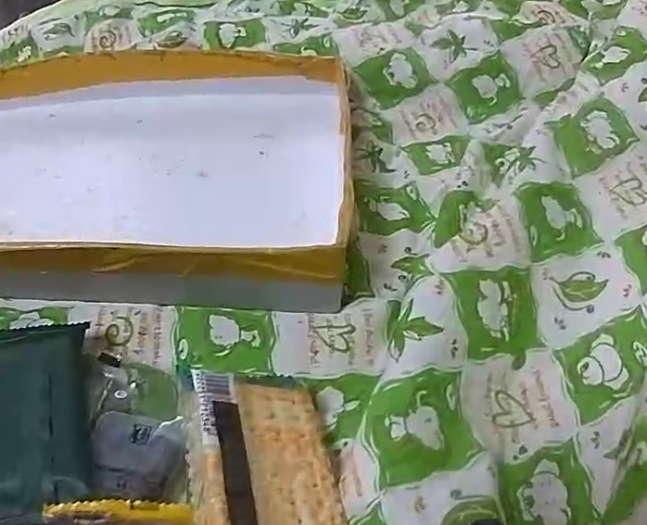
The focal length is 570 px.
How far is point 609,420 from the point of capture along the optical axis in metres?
0.189

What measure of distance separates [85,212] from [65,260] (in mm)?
81

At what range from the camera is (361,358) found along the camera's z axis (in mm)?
234

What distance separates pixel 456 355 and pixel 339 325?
0.062 meters

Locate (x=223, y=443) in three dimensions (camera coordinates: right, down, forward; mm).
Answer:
(-31, 58, 172)

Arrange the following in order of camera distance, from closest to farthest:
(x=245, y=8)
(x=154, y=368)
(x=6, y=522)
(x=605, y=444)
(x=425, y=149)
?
1. (x=6, y=522)
2. (x=605, y=444)
3. (x=154, y=368)
4. (x=425, y=149)
5. (x=245, y=8)

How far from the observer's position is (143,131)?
13.75 inches

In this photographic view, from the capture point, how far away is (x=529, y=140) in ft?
0.911

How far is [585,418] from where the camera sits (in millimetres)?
195

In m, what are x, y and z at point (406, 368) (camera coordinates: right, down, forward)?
(0.029, 0.036, 0.192)

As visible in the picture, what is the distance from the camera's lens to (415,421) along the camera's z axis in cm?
18.1

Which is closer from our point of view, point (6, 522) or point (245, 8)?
point (6, 522)

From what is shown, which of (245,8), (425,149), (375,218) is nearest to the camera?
(375,218)

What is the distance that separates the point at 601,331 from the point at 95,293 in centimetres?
22.1

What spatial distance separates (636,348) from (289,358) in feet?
0.475

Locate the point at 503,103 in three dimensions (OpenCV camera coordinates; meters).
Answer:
(0.116, -0.102, 0.339)

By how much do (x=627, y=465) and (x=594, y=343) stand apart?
0.264ft

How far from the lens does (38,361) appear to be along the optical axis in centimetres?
20.4

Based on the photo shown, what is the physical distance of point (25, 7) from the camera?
3.460 ft

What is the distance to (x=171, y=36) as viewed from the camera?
1.242 feet

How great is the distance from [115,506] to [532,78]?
32.7 centimetres

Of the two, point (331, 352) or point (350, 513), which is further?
point (331, 352)

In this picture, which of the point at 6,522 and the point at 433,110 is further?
the point at 433,110
